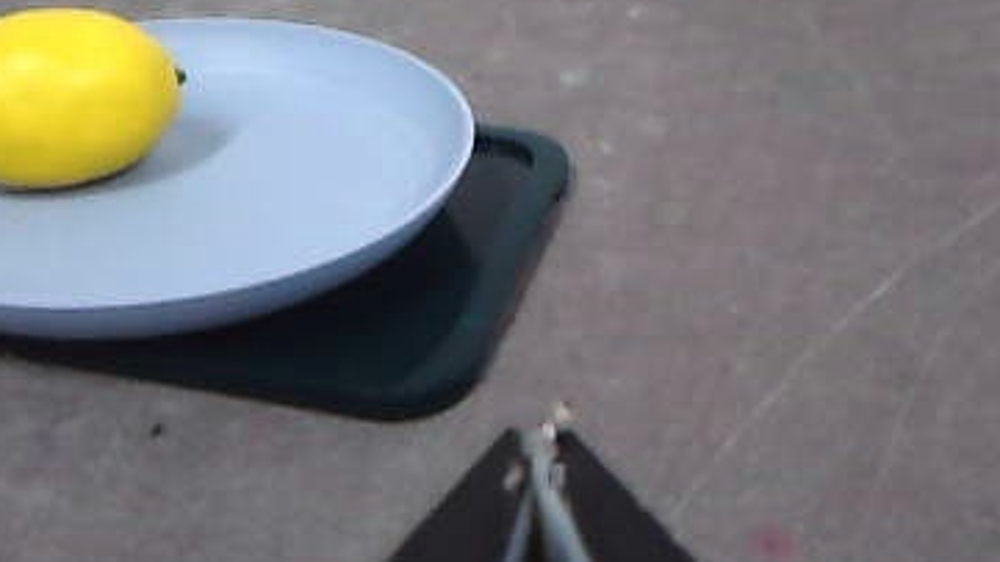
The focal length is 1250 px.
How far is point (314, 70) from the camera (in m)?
0.475
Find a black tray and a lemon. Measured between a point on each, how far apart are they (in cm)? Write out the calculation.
Black tray: at (389, 347), depth ~ 35.3 cm
Lemon: at (45, 98), depth ~ 38.5 cm
Gap in the image plane ~ 13.2 cm
Depth gap = 38.5 - 35.3 = 3.2 cm
Total distance = sqrt(gap in the image plane**2 + depth gap**2) = sqrt(13.2**2 + 3.2**2) = 13.6 cm
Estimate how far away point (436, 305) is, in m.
0.373
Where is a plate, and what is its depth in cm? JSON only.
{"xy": [314, 142], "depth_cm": 44.4}
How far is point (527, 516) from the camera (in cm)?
11.0
